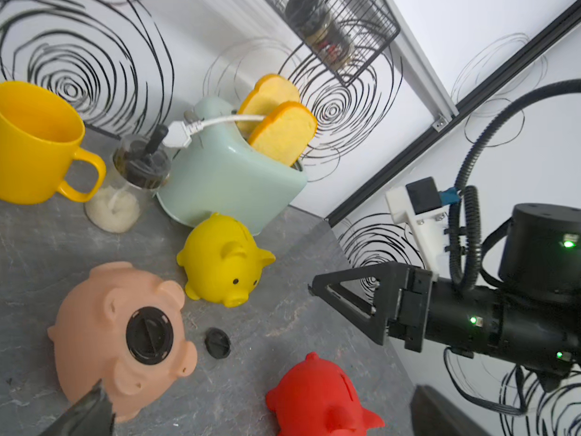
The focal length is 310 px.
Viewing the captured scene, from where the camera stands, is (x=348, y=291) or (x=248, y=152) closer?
(x=348, y=291)

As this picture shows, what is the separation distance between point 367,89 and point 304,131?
0.293 m

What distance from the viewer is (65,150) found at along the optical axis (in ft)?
0.971

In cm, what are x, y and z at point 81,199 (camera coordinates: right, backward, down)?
(-25.0, -35.2, -2.0)

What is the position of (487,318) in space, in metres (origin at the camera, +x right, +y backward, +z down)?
(0.161, -0.279, 0.078)

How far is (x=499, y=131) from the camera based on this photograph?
80.4 centimetres

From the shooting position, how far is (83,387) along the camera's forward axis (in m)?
0.218

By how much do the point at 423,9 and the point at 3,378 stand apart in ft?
2.536

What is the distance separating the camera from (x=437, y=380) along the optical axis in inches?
30.09

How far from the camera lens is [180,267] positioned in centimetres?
44.1

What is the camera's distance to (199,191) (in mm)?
444

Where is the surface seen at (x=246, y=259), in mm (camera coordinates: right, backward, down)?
(-57, -396, 49)

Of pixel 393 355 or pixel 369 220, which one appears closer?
pixel 393 355

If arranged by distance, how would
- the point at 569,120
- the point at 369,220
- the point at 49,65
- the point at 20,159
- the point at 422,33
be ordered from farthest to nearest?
the point at 369,220
the point at 569,120
the point at 422,33
the point at 49,65
the point at 20,159

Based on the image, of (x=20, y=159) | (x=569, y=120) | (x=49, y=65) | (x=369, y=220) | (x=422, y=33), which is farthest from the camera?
(x=369, y=220)

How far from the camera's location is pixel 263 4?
1.646ft

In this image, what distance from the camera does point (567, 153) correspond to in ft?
2.365

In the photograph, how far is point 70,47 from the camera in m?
0.428

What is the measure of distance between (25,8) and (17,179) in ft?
0.803

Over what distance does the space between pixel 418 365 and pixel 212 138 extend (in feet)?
2.324

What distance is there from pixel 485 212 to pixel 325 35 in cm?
61.3

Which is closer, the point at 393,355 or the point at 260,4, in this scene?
the point at 260,4

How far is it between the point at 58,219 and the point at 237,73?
0.374 meters
